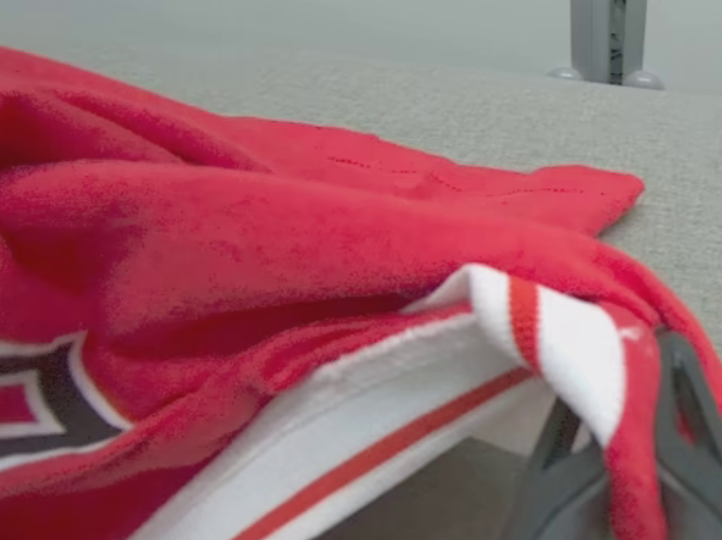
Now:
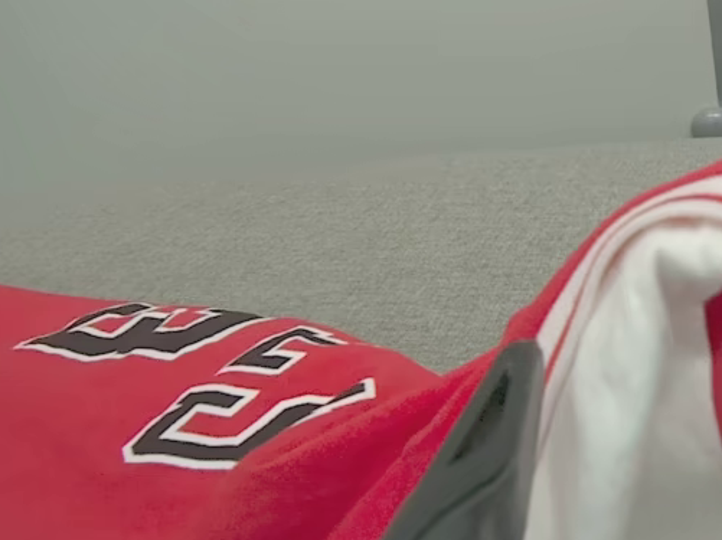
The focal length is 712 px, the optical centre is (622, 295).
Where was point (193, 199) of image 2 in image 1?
[19, 42]
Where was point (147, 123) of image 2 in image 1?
out of view
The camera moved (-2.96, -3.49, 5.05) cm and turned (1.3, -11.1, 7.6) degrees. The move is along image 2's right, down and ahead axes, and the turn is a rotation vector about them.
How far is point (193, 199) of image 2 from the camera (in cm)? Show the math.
Match in image 1: (19, 42)
Lens distortion: too large to triangulate
Estimated depth ≈ 36.2 cm
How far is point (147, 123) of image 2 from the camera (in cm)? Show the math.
Match in image 1: out of view, so can't triangulate
Estimated depth ≈ 69.7 cm
